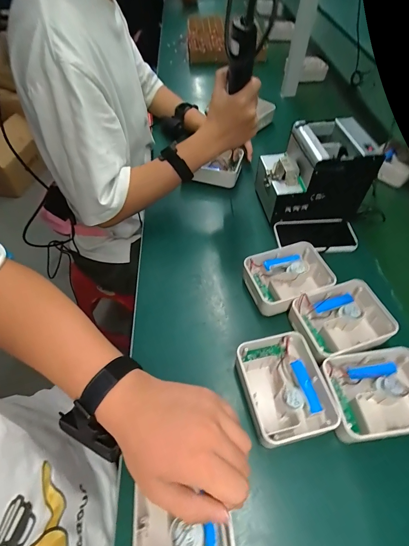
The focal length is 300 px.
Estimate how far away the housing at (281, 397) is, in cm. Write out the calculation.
Edges: (269, 336), (302, 440)
Physical span ≈ 14.5 cm
Span in pixels = sqrt((302 - 269)^2 + (440 - 336)^2) = 109 px
Depth = focal length * physical span / span in pixels = 300 * 14.5 / 109 = 39.9 cm
